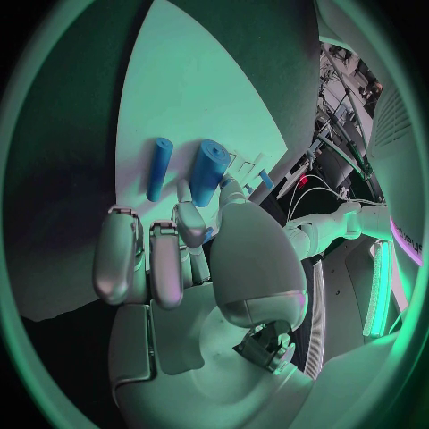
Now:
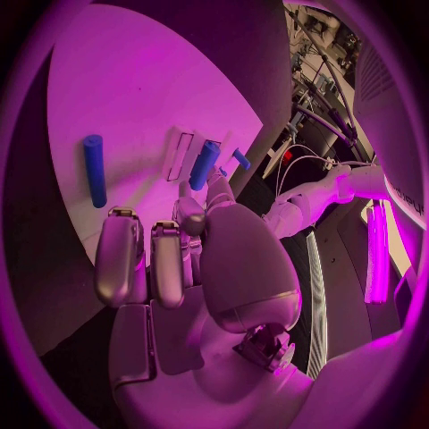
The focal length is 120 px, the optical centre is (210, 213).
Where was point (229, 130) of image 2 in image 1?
[260, 154]
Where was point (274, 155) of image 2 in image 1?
[291, 178]
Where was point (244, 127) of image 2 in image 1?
[272, 152]
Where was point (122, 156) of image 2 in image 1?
[179, 160]
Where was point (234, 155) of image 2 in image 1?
[260, 174]
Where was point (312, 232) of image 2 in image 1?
[320, 261]
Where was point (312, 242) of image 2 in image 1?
[318, 271]
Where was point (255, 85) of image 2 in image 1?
[287, 117]
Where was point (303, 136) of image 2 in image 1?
[320, 162]
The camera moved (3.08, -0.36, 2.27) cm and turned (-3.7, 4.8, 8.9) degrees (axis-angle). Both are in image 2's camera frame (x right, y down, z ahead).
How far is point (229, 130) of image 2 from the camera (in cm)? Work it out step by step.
Same point in image 1: (260, 154)
Lens distortion: too large to triangulate
Estimated depth ≈ 18.7 cm
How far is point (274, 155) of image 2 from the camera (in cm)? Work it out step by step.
Same point in image 1: (291, 178)
Lens distortion: too large to triangulate
Estimated depth ≈ 133.7 cm
